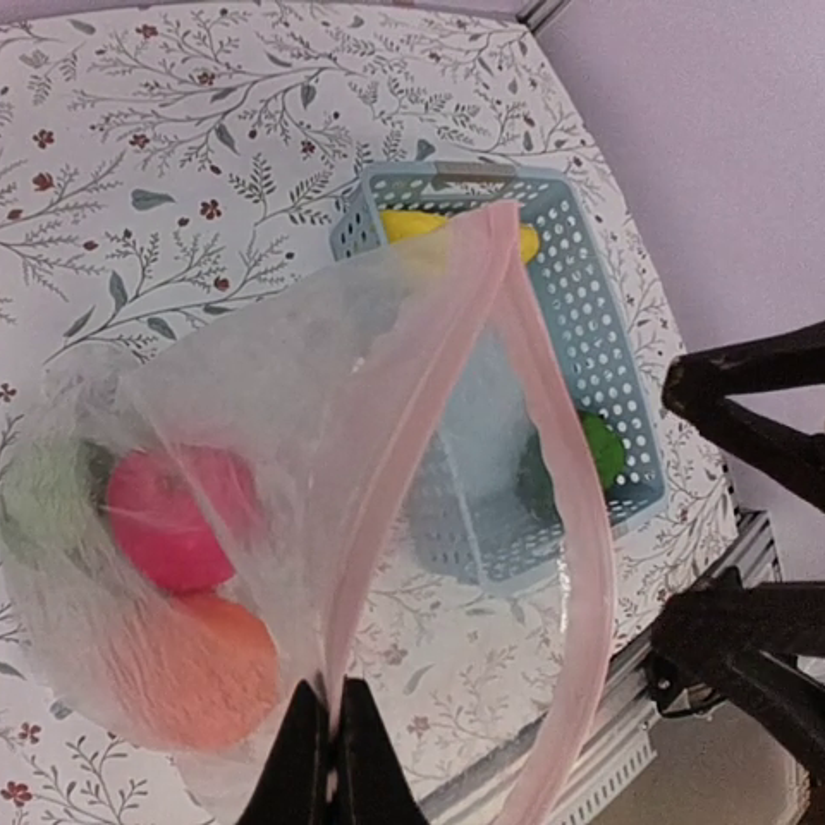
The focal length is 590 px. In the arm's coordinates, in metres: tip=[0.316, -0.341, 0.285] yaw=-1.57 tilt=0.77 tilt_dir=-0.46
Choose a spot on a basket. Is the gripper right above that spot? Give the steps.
Basket: pixel (475, 531)
Spot straight below the gripper: (156, 581)
Error right in the picture ≈ 0.230 m
Error up in the picture ≈ 0.032 m
Picture right, in the arm's axes = (cos(yaw), sin(yaw)) = (cos(-1.57), sin(-1.57)) = (0.001, -1.000)
Picture up, in the arm's axes = (-sin(yaw), cos(yaw)) = (1.000, 0.001)
Move = error right × picture right + error up × picture up = 0.230 × (0.001, -1.000) + 0.032 × (1.000, 0.001) = (0.032, -0.230) m
Target = tip + move = (0.316, -0.341) + (0.032, -0.230) = (0.348, -0.571) m
Length of the move = √(0.032² + (-0.230)²) = 0.232 m
Lined up (within 0.02 m)? 0.232 ≥ 0.02, so no
